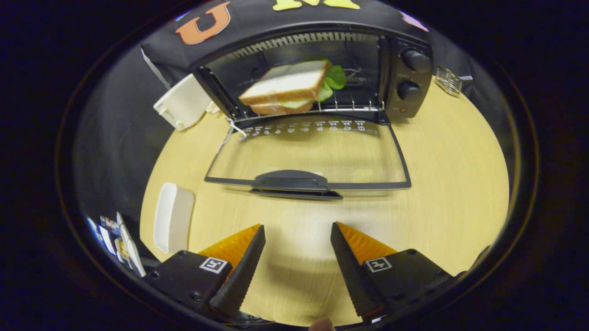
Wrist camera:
1. Find the distance between the dark handle @ (x=294, y=182) and the camera. A rough figure will do.
17 cm
2. How much is the distance from the spot at (x=246, y=181) to the dark handle @ (x=294, y=182)? A rough figure will do.
6 cm
3. Seen from the camera, which is farther off, the spot at (x=180, y=169) or the spot at (x=402, y=107)?
The spot at (x=180, y=169)
4. Estimate depth: the spot at (x=246, y=181). A rough figure will do.
18 cm
5. Tell which is farther away: the spot at (x=236, y=267) or the spot at (x=232, y=97).
The spot at (x=232, y=97)
6. From where the camera stands, is the spot at (x=191, y=112) or the spot at (x=268, y=207) closer?
The spot at (x=268, y=207)
